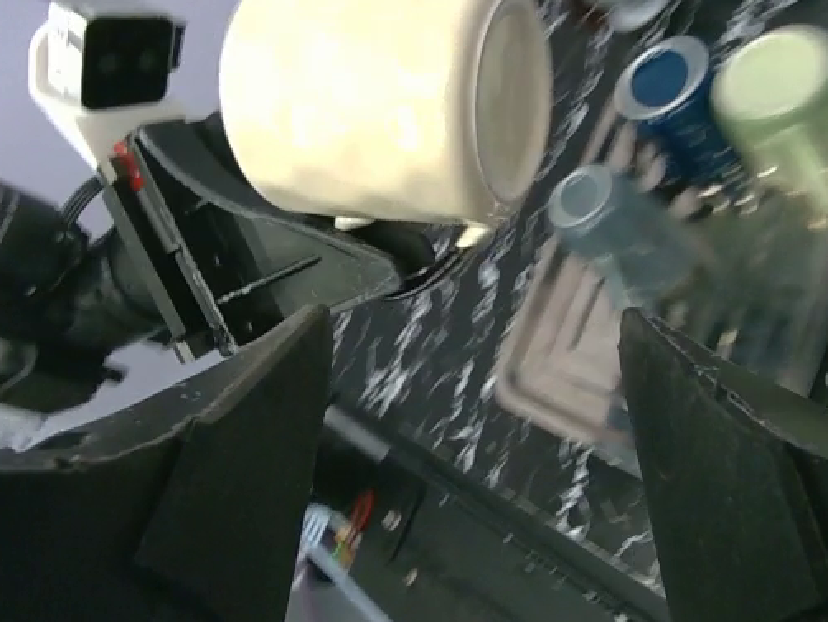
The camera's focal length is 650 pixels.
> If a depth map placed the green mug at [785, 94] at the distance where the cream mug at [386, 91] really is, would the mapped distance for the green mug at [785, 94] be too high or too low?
too low
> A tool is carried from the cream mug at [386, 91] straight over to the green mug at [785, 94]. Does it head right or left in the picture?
right
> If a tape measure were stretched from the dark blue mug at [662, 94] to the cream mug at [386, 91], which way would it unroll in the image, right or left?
left
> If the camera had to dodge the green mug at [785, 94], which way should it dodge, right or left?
left
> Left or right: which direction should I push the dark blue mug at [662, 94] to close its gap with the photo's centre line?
left
